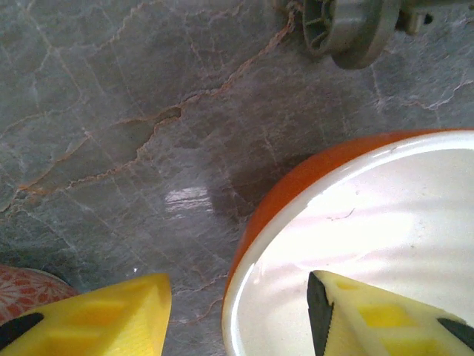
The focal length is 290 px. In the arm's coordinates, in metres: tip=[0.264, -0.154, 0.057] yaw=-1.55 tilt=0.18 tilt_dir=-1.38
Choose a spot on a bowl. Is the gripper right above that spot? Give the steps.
Bowl: at (375, 211)
Going straight down, the gripper lands at: (237, 286)
Error right in the picture ≈ 0.071 m
Error up in the picture ≈ 0.000 m
Picture right, in the arm's axes = (cos(yaw), sin(yaw)) = (cos(-1.55), sin(-1.55)) = (0.021, -1.000)
Picture up, in the arm's axes = (-sin(yaw), cos(yaw)) = (1.000, 0.021)
Move = error right × picture right + error up × picture up = 0.071 × (0.021, -1.000) + 0.000 × (1.000, 0.021) = (0.001, -0.071) m
New position = tip + move = (0.264, -0.154) + (0.001, -0.071) = (0.265, -0.225) m
Distance to move = √(0.001² + (-0.071)²) = 0.071 m
Lined up (within 0.02 m)? 0.071 ≥ 0.02, so no
